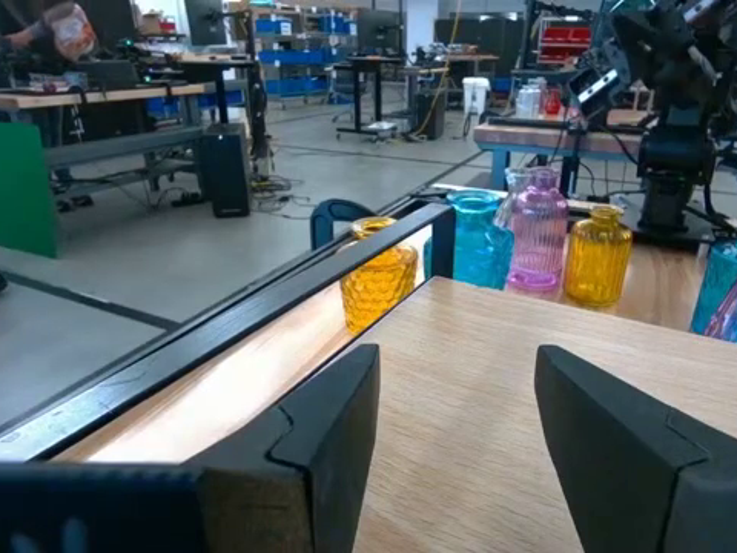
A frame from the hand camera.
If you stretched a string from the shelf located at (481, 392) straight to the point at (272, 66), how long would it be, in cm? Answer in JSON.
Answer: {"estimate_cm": 716.4}
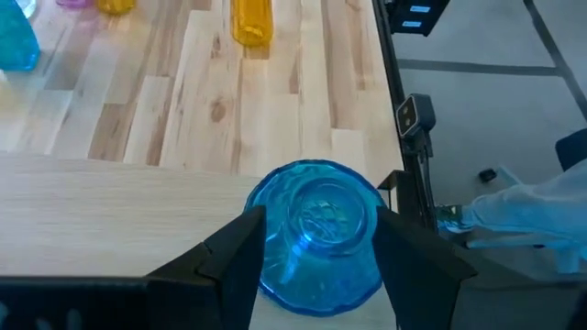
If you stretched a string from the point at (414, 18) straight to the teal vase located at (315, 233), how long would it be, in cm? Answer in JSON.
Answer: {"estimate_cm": 78.2}
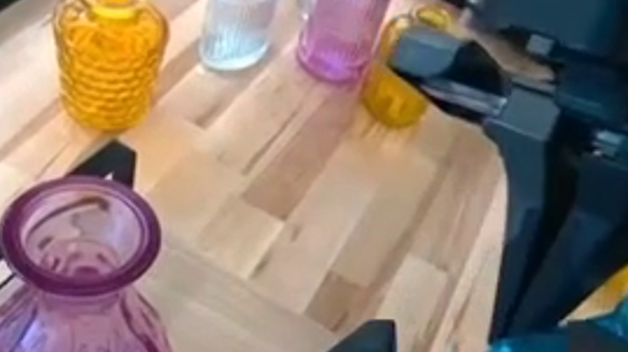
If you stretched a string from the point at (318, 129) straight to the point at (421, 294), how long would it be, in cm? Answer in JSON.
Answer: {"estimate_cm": 17.0}
